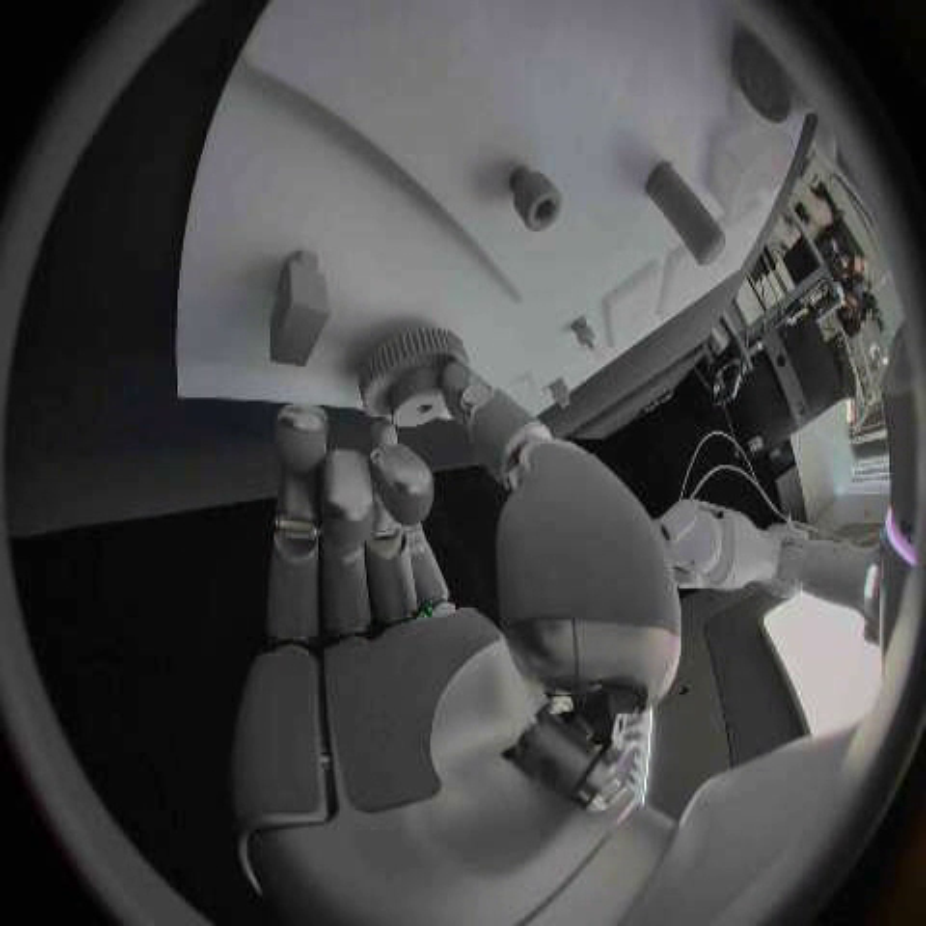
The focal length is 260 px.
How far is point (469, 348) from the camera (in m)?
0.162
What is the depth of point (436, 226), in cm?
8.3
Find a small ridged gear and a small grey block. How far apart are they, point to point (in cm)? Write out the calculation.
Small ridged gear: pixel (415, 348), depth ~ 11.2 cm
Small grey block: pixel (299, 313), depth ~ 6.0 cm
Gap in the image plane ~ 2.7 cm
Depth gap = 11.2 - 6.0 = 5.2 cm
Straight-line distance = sqrt(gap in the image plane**2 + depth gap**2) = sqrt(2.7**2 + 5.2**2) = 5.9 cm
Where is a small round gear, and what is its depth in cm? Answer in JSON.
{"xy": [400, 381], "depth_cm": 12.4}
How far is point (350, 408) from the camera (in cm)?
16.8
